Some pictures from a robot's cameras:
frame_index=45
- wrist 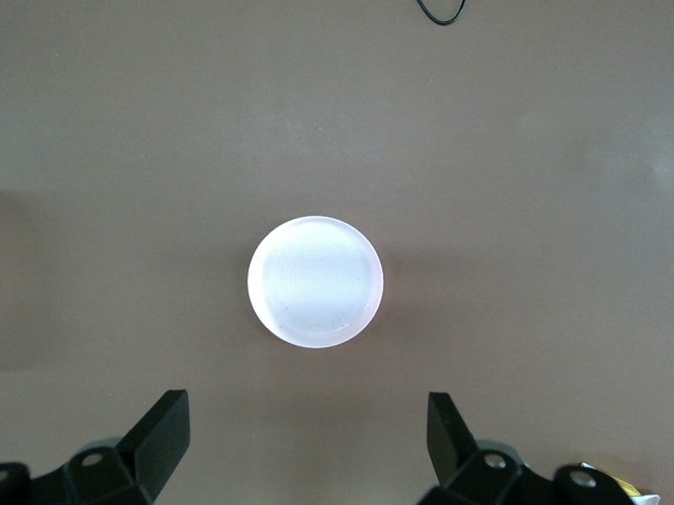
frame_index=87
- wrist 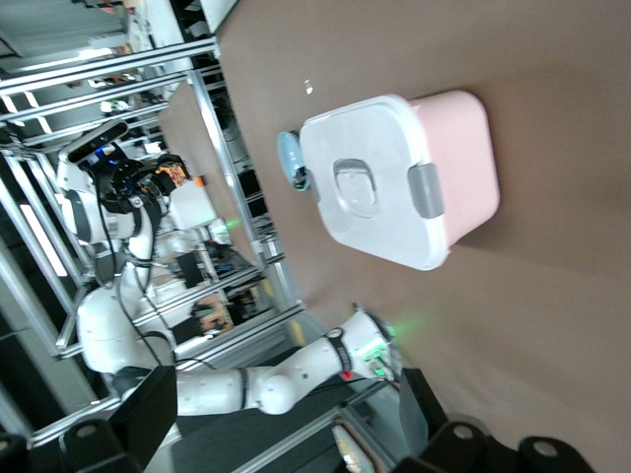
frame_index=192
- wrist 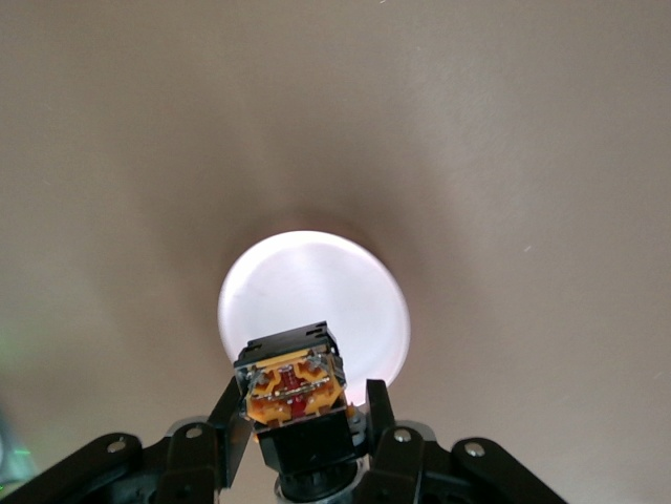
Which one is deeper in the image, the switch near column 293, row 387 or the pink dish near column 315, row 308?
The pink dish.
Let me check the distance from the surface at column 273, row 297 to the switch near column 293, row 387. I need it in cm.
Roughly 27.0 centimeters.
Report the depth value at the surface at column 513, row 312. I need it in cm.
Roughly 36.3 centimeters.
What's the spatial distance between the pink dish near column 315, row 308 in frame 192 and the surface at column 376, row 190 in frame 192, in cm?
Roughly 12.7 centimeters.
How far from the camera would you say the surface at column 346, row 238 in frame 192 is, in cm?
Roughly 37.7 centimeters.
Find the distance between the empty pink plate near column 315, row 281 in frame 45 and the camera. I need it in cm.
Roughly 56.8 centimeters.
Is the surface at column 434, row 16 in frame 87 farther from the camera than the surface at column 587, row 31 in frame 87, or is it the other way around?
The surface at column 434, row 16 in frame 87.
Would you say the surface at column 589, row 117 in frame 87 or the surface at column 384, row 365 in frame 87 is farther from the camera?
The surface at column 384, row 365 in frame 87.
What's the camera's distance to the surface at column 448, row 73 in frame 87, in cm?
Roughly 54.1 centimeters.
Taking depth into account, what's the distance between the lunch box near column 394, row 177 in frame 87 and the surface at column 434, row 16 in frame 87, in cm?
Roughly 24.3 centimeters.
